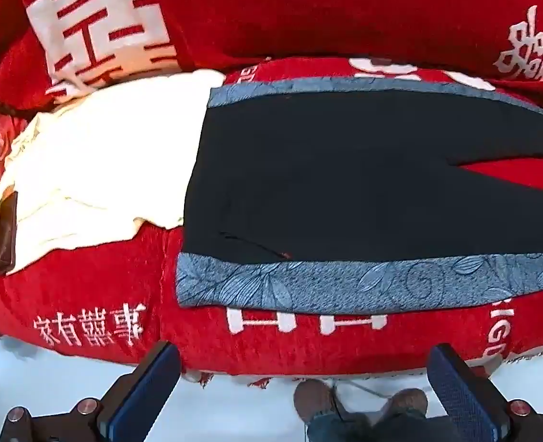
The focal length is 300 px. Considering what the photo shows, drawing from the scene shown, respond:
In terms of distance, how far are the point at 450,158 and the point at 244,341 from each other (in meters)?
0.38

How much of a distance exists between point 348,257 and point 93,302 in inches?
14.45

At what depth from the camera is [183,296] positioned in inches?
12.95

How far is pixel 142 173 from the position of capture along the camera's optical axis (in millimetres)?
426

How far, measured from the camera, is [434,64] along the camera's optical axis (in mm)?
470

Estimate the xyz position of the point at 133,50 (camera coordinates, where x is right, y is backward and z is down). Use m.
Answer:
(-0.277, -0.469, -0.344)

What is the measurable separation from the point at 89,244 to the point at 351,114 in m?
0.44

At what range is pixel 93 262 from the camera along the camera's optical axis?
389mm

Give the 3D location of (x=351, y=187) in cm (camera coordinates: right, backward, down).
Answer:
(9.7, -35.1, -4.2)

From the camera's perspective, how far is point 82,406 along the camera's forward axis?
0.07 metres

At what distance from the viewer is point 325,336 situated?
324 mm

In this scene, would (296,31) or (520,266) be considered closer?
(520,266)

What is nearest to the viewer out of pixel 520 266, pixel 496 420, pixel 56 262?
pixel 496 420

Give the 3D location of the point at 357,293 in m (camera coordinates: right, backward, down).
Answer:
(0.095, -0.309, 0.079)

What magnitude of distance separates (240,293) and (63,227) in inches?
13.04

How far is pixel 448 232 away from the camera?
0.31 meters

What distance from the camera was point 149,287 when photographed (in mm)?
375

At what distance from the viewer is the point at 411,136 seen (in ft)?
1.24

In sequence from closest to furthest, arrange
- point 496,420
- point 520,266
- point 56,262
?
point 496,420 → point 520,266 → point 56,262

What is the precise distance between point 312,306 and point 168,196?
0.25 meters

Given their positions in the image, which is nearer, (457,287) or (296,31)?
(457,287)

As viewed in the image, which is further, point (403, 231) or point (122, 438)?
point (403, 231)

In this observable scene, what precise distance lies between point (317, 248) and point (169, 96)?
0.41 m
